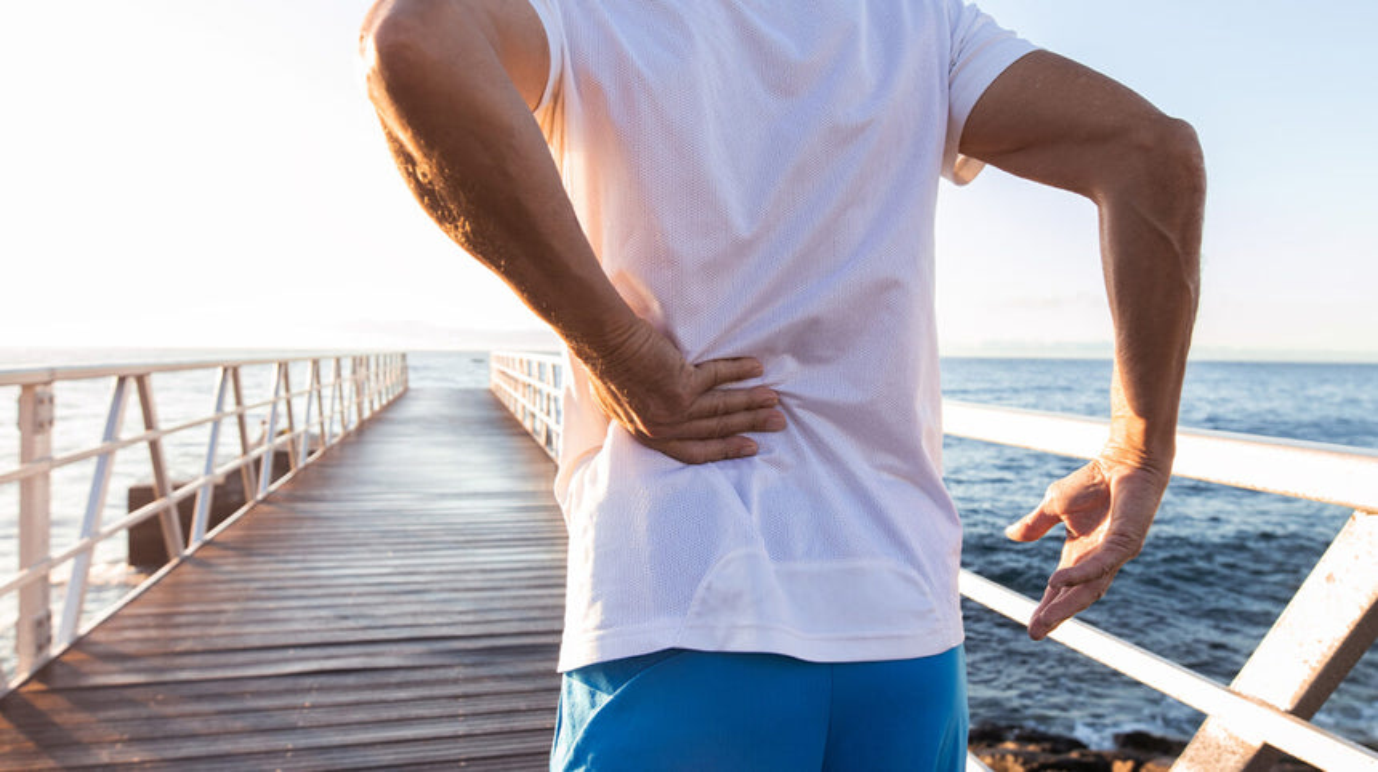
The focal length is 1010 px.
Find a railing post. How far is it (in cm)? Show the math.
Position in the image: (34, 527)
Edges: (28, 671), (40, 383)
Apparent size = √((40 − 28)² + (671 − 383)²) = 288 px
Physical size ≈ 106.0 cm
Distance from the camera = focal length × physical size / apparent size = 1010 × 106.0 / 288 = 371.7 cm
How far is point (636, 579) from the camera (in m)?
0.898
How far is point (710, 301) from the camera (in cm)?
96.0
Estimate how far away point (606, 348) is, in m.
0.961
